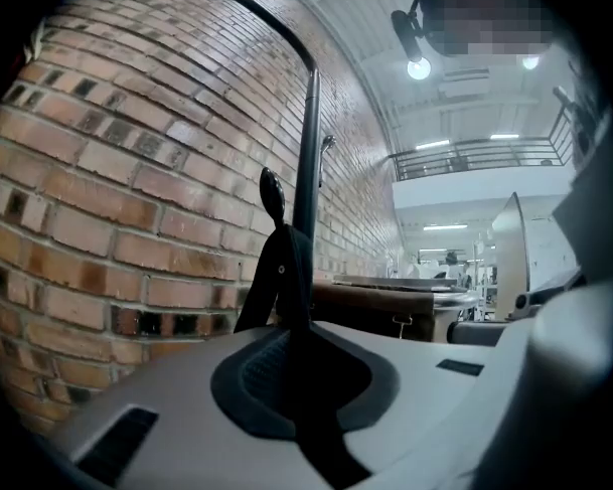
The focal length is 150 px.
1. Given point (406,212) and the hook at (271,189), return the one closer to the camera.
the hook at (271,189)
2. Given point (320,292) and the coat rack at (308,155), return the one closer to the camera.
the coat rack at (308,155)
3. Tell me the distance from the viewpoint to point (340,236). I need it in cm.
~75.2 cm
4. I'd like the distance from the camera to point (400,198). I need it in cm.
~297.9 cm
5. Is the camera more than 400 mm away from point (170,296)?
no
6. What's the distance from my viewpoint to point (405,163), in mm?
~3452 mm
